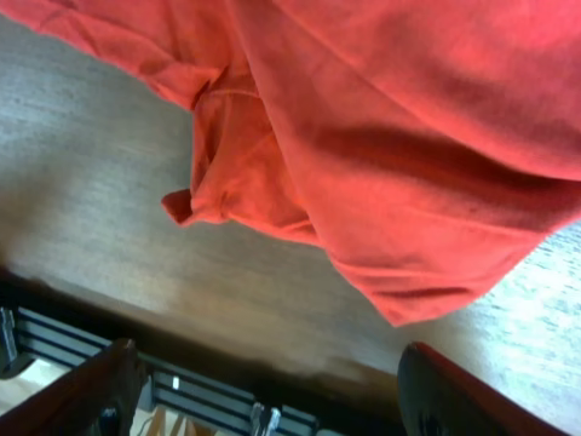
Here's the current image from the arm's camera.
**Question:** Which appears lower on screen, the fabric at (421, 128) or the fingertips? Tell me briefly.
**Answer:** In the photo, the fingertips appear lower than the fabric at (421, 128).

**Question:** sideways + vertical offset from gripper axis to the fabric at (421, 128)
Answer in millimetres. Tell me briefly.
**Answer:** Shift 68 millimetres to the right and 34 millimetres up.

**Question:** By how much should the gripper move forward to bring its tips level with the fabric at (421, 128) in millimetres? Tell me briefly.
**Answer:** Roughly 105 millimetres ahead of the tips.

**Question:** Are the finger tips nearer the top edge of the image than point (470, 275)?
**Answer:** No.

